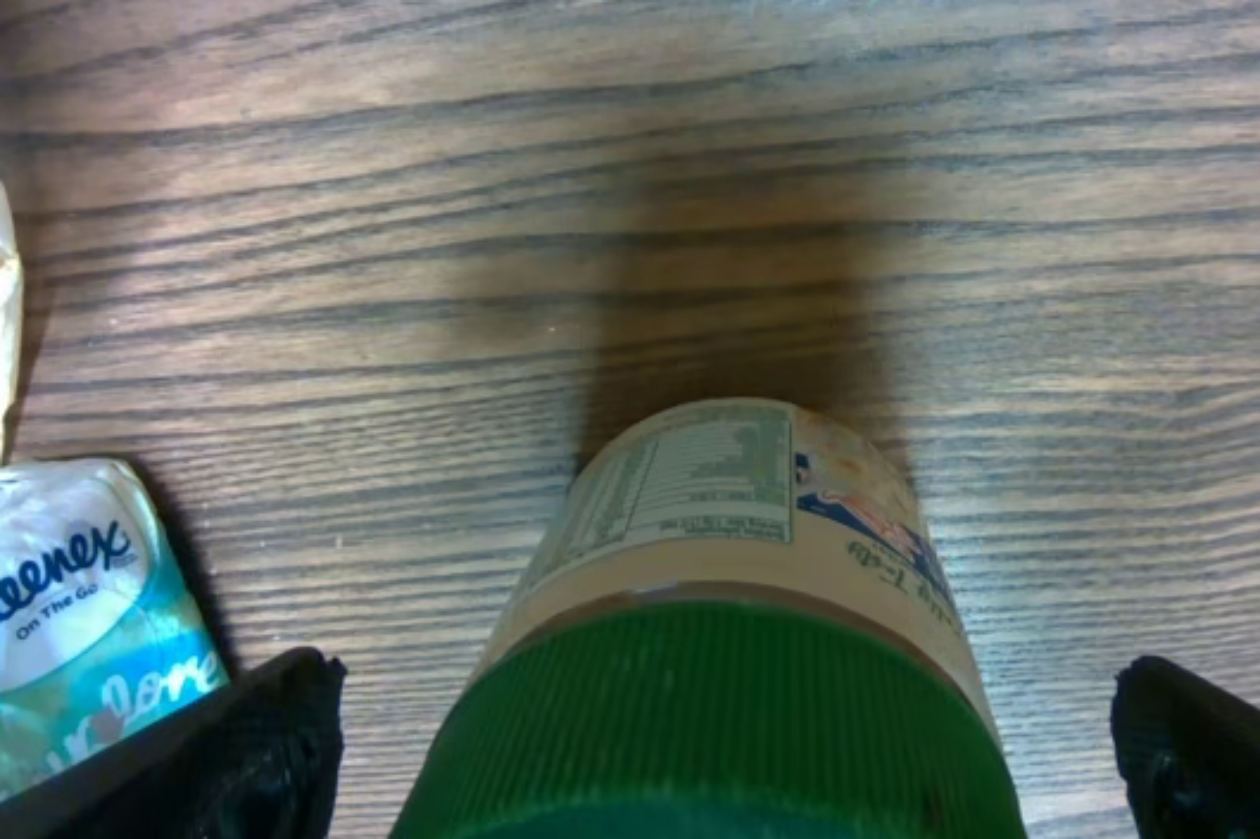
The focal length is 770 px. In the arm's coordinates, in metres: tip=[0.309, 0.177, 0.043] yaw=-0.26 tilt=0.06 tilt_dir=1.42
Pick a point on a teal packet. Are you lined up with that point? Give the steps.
Teal packet: pixel (105, 659)
Going straight down, the gripper lands at: (749, 501)
Offset right in the image ≈ -0.109 m
Offset up in the image ≈ -0.021 m
Image right, in the arm's axes = (cos(yaw), sin(yaw)) = (cos(-0.26), sin(-0.26)) = (0.966, -0.257)
Image up, in the arm's axes = (-sin(yaw), cos(yaw)) = (0.257, 0.966)
Move = offset right · image right + offset up · image up = -0.109 · (0.966, -0.257) + (-0.021) · (0.257, 0.966) = (-0.111, 0.008) m
New position = tip + move = (0.309, 0.177) + (-0.111, 0.008) = (0.198, 0.185) m
Length of the move = √((-0.111)² + 0.008²) = 0.111 m
Lined up (within 0.02 m)? 0.111 ≥ 0.02, so no
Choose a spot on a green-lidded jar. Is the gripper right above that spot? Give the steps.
Green-lidded jar: pixel (723, 690)
Going straight down, the gripper lands at: (749, 501)
Offset right in the image ≈ -0.002 m
Offset up in the image ≈ 0.020 m, after correcting for the viewing angle (in raw pixels, the point is below the landing spot)
Image right, in the arm's axes = (cos(yaw), sin(yaw)) = (cos(-0.26), sin(-0.26)) = (0.966, -0.257)
Image up, in the arm's axes = (-sin(yaw), cos(yaw)) = (0.257, 0.966)
Move = offset right · image right + offset up · image up = -0.002 · (0.966, -0.257) + 0.020 · (0.257, 0.966) = (0.003, 0.020) m
New position = tip + move = (0.309, 0.177) + (0.003, 0.020) = (0.312, 0.197) m
Length of the move = √(0.003² + 0.020²) = 0.02022 m
Lined up (within 0.02 m)? 0.02022 ≥ 0.02, so no
